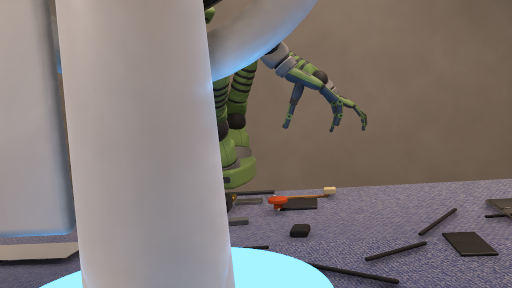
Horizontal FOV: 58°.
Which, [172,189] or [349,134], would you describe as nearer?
[172,189]

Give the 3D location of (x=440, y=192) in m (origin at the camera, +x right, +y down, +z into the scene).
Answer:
(0.649, 0.171, 1.627)

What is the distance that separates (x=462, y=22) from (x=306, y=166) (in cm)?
151.2

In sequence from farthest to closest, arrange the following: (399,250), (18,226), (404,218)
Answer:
1. (404,218)
2. (399,250)
3. (18,226)

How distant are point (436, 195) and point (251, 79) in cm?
103.4

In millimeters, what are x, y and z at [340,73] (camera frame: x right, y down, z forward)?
(625, -521, 3417)

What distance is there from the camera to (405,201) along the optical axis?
60.61 inches

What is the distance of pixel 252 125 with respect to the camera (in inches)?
139.59

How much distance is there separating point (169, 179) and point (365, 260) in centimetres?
53.7

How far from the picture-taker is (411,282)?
0.901 metres

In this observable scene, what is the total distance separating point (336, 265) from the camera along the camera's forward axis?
1.021m

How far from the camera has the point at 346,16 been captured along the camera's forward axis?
3368 millimetres

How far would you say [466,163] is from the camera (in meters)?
3.368

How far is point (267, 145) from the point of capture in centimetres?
354.7

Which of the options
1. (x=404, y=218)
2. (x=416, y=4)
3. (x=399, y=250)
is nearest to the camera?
(x=399, y=250)

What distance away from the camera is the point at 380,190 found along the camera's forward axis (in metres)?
1.736

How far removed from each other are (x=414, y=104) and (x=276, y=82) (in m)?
1.024

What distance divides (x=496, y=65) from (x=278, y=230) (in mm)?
2667

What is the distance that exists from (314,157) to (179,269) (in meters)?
2.869

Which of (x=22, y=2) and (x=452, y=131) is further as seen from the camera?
(x=452, y=131)

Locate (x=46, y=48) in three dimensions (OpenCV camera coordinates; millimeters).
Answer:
(-332, -151, 732)

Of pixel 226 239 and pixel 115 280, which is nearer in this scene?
pixel 115 280

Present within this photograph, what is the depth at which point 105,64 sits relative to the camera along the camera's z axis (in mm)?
662
